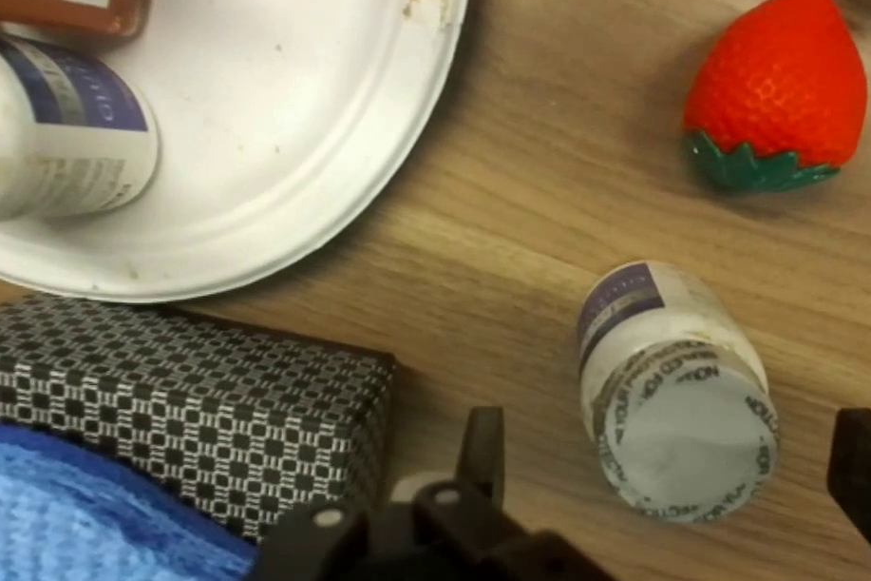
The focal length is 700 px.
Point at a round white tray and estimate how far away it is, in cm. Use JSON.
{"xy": [291, 82], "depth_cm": 20.9}
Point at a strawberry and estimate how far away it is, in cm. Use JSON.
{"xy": [776, 106], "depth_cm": 16.7}
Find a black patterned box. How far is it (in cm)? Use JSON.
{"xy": [231, 407], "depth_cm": 17.9}
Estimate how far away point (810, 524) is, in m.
0.25
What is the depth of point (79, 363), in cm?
18.1
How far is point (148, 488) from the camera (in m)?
0.18
